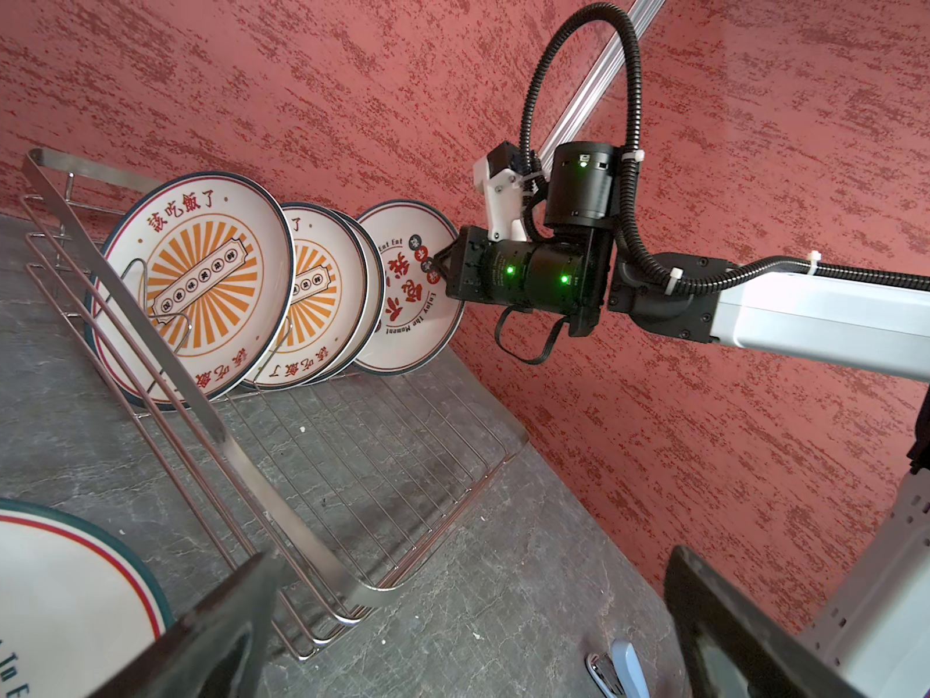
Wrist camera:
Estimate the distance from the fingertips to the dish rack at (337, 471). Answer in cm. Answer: 33.5 cm
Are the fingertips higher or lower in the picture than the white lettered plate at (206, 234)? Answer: lower
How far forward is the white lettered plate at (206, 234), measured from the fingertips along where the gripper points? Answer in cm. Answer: 26.7 cm
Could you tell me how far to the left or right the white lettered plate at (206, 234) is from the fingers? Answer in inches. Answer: 8.4 in left
